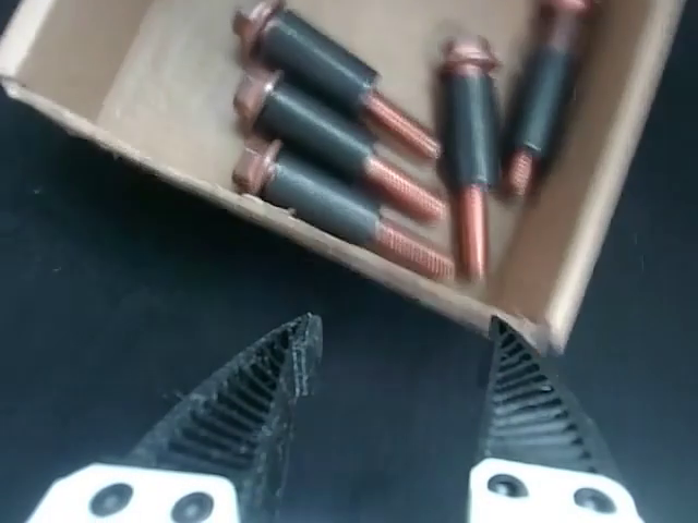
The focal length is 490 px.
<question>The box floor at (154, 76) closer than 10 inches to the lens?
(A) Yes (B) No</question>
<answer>(A) Yes</answer>
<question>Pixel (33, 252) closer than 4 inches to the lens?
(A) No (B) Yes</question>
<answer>(A) No</answer>
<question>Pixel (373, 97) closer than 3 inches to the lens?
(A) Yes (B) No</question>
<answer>(B) No</answer>
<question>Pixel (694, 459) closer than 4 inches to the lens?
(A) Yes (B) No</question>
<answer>(B) No</answer>
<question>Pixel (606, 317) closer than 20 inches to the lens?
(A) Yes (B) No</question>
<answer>(A) Yes</answer>
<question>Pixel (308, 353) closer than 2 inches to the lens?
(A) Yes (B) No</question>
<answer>(B) No</answer>
